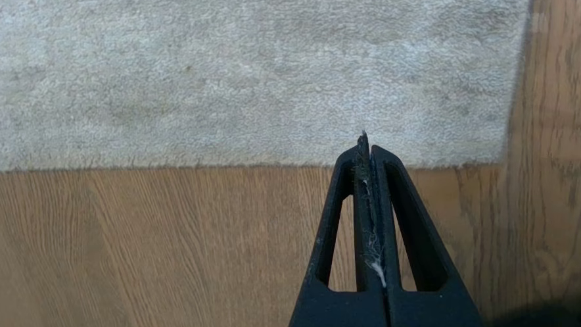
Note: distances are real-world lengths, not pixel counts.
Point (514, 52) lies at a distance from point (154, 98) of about 15 inches.
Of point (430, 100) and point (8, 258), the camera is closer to point (430, 100).
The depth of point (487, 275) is 20 inches.
